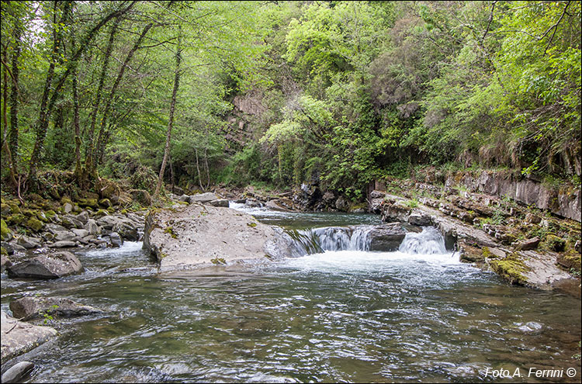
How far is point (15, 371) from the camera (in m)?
2.975
